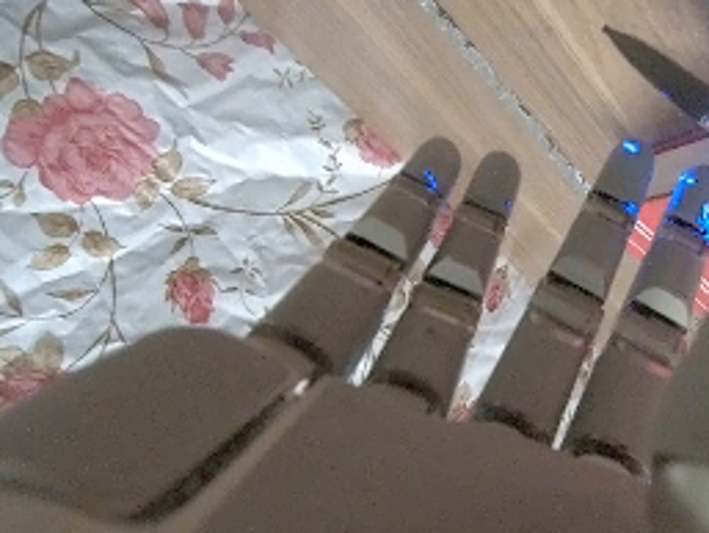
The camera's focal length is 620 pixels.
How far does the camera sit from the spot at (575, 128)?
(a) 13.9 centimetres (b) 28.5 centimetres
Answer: b
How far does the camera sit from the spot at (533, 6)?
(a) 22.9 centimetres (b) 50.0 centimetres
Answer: a
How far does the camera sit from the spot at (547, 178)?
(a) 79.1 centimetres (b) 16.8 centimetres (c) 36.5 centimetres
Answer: c
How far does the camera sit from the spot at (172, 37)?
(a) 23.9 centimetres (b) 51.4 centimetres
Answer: b
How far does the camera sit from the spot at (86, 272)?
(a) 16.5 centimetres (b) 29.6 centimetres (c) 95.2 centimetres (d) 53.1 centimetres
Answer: d
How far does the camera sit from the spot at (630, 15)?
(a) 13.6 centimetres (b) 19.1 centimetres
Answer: b
